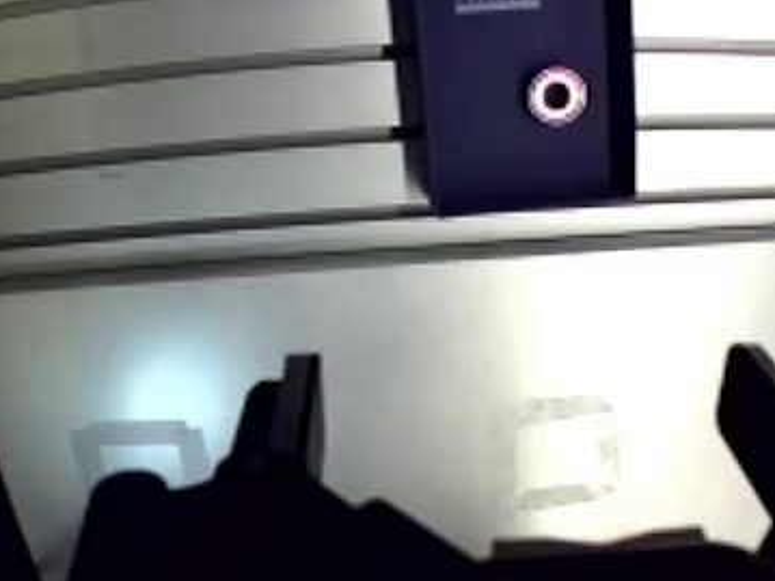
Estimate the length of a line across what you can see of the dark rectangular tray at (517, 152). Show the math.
True size ~ 14.0 cm
Edge pixels: (395, 40), (632, 24)
Size in pixels = sqrt((632 - 395)**2 + (40 - 24)**2) = 238 px
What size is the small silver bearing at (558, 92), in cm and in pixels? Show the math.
True size ~ 3.5 cm
Edge pixels: (558, 68), (558, 126)
Size in pixels = 126 - 68 = 58 px
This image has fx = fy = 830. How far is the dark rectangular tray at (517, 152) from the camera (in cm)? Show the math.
Distance = focal length * true size / size in pixels = 830 * 14.0 / 238 = 48.8 cm
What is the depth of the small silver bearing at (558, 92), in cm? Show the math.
Distance = focal length * true size / size in pixels = 830 * 3.5 / 58 = 50.1 cm
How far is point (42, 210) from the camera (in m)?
0.502
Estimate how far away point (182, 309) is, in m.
0.521
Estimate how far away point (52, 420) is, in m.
0.549
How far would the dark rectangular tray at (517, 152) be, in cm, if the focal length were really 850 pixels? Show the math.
Distance = focal length * true size / size in pixels = 850 * 14.0 / 238 = 50.0 cm
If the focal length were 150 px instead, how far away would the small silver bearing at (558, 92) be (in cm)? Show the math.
Distance = focal length * true size / size in pixels = 150 * 3.5 / 58 = 9.1 cm
